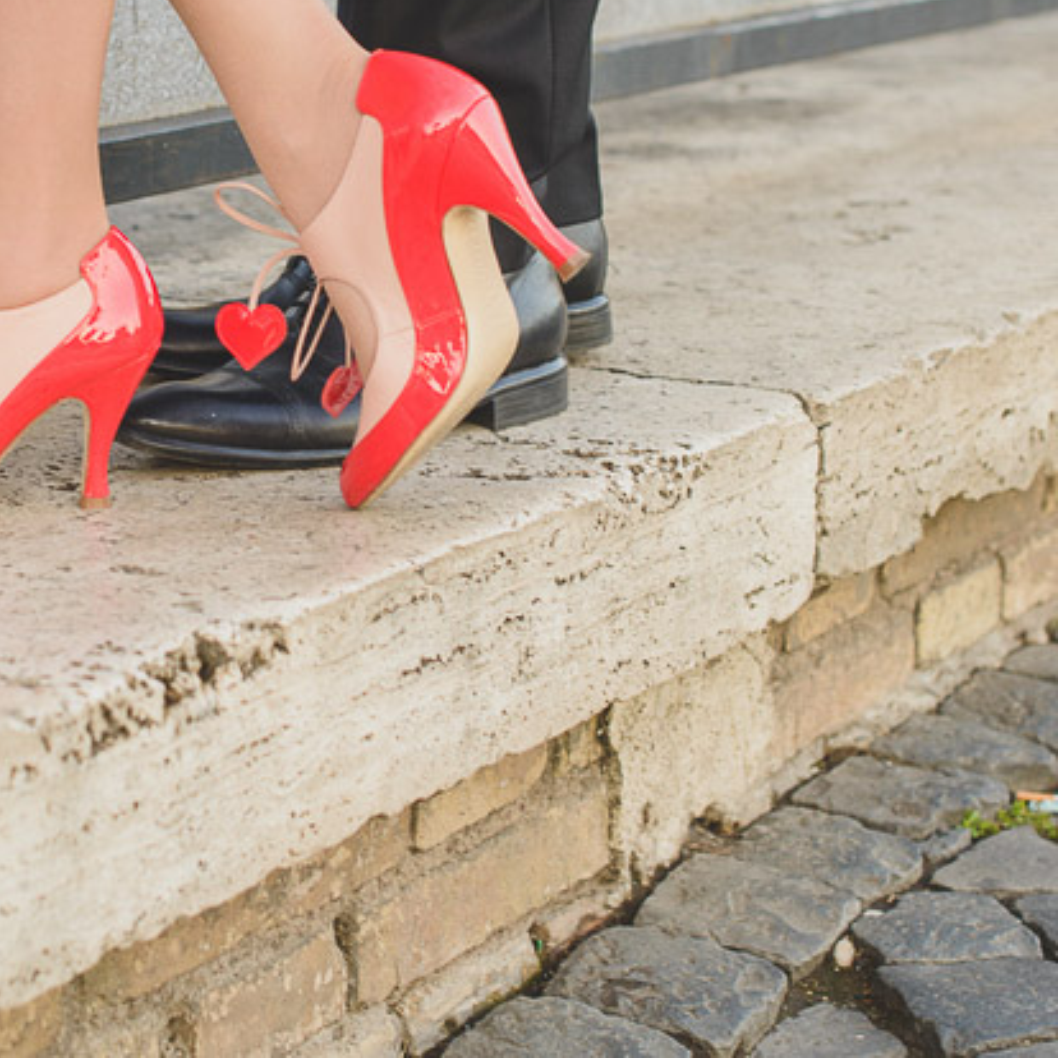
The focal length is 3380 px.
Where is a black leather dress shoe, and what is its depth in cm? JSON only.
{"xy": [300, 412], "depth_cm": 177.9}
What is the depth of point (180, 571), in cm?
162.3
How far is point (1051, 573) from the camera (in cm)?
232.7
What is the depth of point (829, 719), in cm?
206.6
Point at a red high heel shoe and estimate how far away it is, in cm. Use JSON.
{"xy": [425, 256], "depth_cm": 166.6}
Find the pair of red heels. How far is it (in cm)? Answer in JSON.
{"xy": [118, 320], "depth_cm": 166.4}
